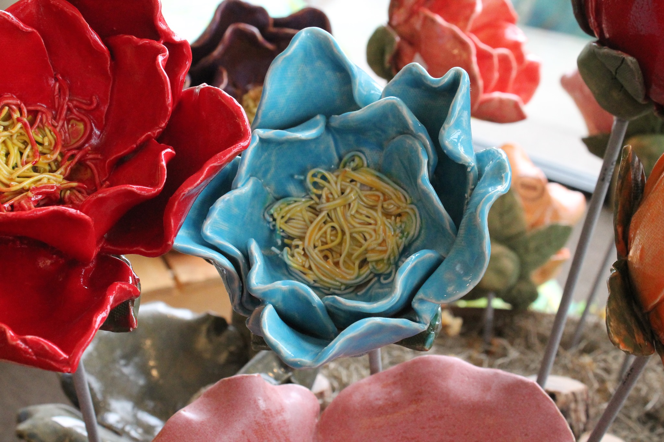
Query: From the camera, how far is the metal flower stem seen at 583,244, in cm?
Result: 46.0 centimeters
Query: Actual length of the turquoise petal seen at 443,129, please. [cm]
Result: 7.3 centimeters
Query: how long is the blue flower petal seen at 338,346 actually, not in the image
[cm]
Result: 6.5 centimeters
